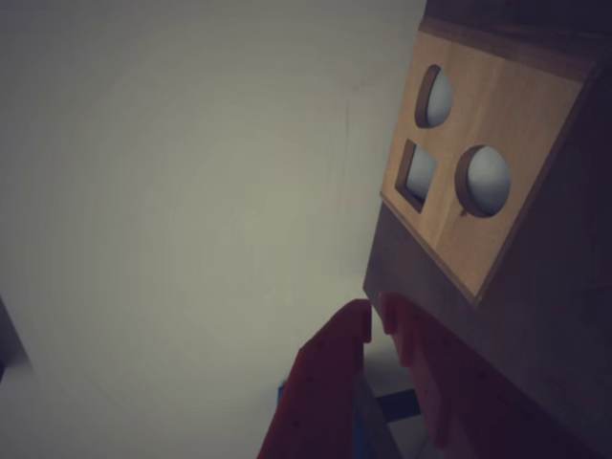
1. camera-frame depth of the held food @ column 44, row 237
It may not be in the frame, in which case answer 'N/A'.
N/A
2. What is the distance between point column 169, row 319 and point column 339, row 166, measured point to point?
31.8 centimetres.
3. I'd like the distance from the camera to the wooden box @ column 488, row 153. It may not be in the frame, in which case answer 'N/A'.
80.7 centimetres.
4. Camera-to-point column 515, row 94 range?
74.3 centimetres.
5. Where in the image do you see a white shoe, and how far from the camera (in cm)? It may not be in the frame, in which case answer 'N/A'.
N/A
